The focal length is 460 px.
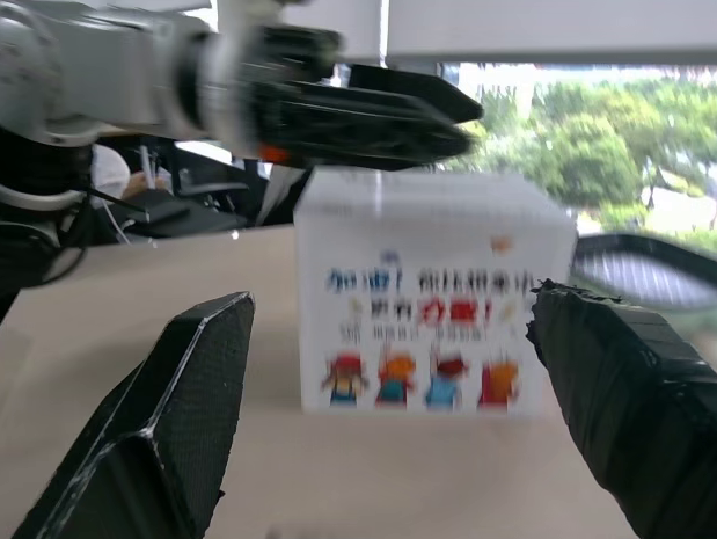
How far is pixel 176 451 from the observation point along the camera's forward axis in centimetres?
6.3

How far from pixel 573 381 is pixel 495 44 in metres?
0.827

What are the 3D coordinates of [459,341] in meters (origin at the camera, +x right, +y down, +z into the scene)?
(0.062, 0.045, 0.285)

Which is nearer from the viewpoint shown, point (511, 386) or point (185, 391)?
point (185, 391)

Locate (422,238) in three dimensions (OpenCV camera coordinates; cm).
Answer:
(3.7, -1.8, 26.8)

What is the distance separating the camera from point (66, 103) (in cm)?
23.2

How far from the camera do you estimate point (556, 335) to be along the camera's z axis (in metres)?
0.091

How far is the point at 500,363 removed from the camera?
28.7 cm

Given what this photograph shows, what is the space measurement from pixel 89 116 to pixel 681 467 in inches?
10.97

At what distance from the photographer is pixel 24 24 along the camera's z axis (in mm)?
207

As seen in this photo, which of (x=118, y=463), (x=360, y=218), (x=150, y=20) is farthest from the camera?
(x=360, y=218)

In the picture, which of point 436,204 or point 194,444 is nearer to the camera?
point 194,444

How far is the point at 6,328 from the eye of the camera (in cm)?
41.2

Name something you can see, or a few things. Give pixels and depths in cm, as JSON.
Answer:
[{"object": "box", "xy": [432, 295], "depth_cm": 27.7}]

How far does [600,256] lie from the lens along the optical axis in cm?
51.2

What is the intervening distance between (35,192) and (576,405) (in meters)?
0.311

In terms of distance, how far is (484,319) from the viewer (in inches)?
10.99

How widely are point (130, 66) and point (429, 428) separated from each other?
27.6 cm
